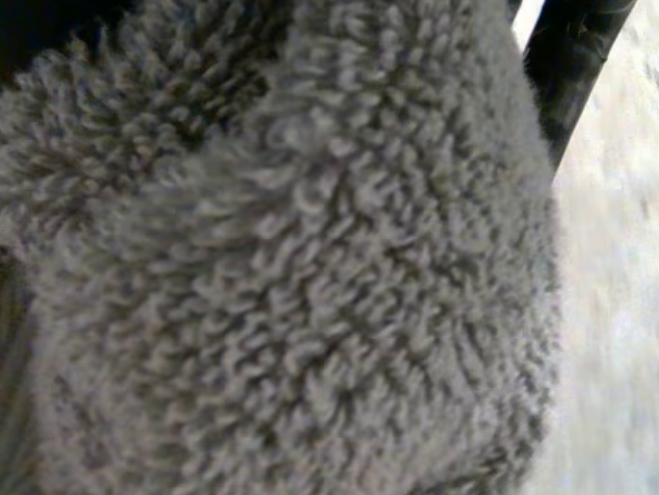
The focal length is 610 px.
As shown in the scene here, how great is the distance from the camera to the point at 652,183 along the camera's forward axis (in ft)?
1.642

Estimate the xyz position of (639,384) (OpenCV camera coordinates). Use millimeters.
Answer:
(227, 99, 455)

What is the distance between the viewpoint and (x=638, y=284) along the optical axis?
1.561 feet

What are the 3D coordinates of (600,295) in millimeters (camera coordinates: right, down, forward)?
(207, 36, 471)

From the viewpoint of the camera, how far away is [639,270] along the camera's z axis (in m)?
0.479

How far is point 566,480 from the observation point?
432 mm

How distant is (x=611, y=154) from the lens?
1.650 ft

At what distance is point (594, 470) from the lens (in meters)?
0.436

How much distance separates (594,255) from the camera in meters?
0.480

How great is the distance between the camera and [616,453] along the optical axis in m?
0.440

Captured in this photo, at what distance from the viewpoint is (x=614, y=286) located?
18.67 inches
